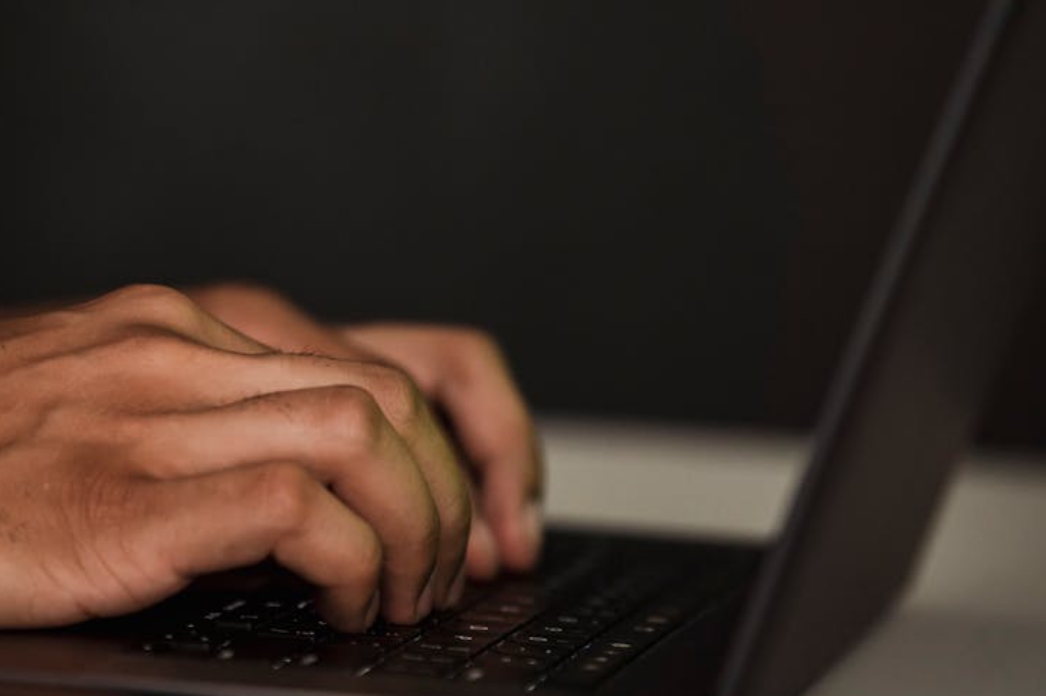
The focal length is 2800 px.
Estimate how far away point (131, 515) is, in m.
0.631
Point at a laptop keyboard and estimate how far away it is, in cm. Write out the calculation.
Location: (471, 634)
Endpoints: (140, 649), (728, 590)
Span in the image = sqrt((728 - 140)^2 + (649 - 590)^2) = 591 px
Physical span: about 13.8 cm
Distance from the camera = focal length * physical span / span in the image = 2800 * 13.8 / 591 = 65.4 cm
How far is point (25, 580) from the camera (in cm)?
63.4
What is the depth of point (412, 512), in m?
0.638
